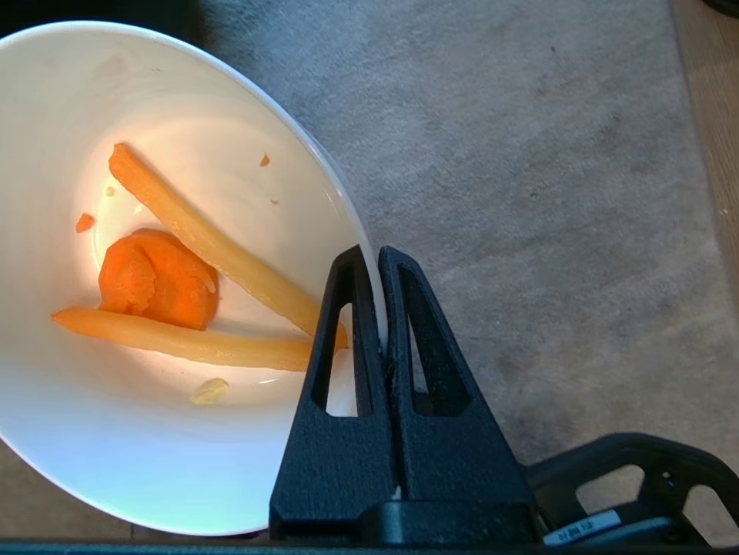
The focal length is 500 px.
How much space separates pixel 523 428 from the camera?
789 millimetres

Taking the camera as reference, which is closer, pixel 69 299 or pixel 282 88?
pixel 69 299

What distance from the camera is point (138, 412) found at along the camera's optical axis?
14.9cm

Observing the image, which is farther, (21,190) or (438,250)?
(438,250)

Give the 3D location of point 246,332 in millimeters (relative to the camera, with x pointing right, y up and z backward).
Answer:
(-38, -17, -152)

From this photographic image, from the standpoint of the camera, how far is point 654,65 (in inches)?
26.50

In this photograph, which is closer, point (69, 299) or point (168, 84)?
point (168, 84)

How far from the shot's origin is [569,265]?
735 mm

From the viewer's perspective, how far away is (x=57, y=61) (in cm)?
10.5

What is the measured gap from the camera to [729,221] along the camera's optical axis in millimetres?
706

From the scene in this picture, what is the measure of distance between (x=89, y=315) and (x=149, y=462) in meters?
0.047

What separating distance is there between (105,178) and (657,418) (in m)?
0.842

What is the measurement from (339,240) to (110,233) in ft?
0.244

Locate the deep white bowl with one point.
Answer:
(33,323)

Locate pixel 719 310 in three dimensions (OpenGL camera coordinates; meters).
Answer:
(0.494, -0.046, -0.731)

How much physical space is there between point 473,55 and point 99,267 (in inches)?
25.73

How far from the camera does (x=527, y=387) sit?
2.543 ft

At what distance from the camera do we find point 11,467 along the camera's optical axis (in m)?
0.886
